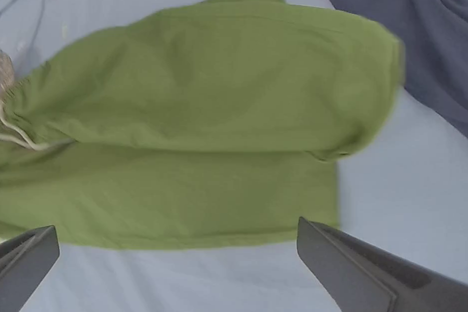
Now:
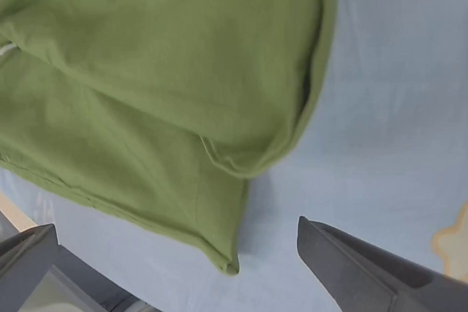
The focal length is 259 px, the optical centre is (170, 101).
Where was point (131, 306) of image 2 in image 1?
out of view
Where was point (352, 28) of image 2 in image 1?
hidden
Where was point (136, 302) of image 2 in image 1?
out of view
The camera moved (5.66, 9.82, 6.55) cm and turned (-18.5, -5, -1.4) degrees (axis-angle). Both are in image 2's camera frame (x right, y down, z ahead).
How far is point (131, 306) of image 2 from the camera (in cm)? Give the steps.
In image 1: out of view, so can't triangulate
Depth ≈ 25.5 cm
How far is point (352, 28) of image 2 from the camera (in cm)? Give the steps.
In image 1: hidden, so can't triangulate
Depth ≈ 10.1 cm
